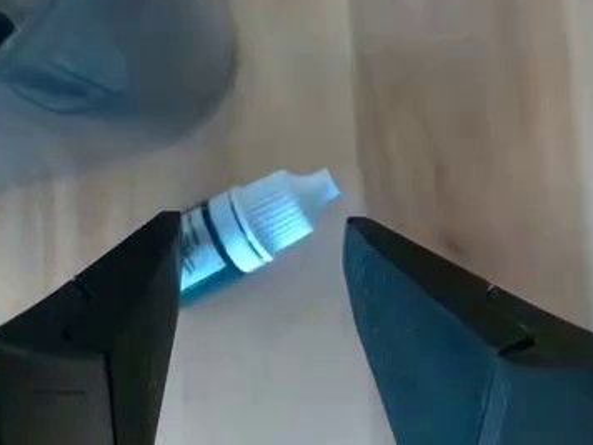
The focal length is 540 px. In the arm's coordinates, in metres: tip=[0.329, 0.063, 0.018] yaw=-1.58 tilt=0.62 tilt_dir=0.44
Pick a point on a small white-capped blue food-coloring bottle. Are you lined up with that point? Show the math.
Small white-capped blue food-coloring bottle: pixel (250, 227)
Going straight down, the gripper lands at: (273, 243)
Error right in the picture ≈ -0.003 m
Error up in the picture ≈ 0.003 m
Picture right, in the arm's axes = (cos(yaw), sin(yaw)) = (cos(-1.58), sin(-1.58)) = (-0.009, -1.000)
Picture up, in the arm's axes = (-sin(yaw), cos(yaw)) = (1.000, -0.009)
Move = error right × picture right + error up × picture up = -0.003 × (-0.009, -1.000) + 0.003 × (1.000, -0.009) = (0.003, 0.003) m
Target = tip + move = (0.329, 0.063) + (0.003, 0.003) = (0.332, 0.066) m
Distance to move = √(0.003² + 0.003²) = 0.004 m
Lined up (within 0.02 m)? 0.004 < 0.02, so yes
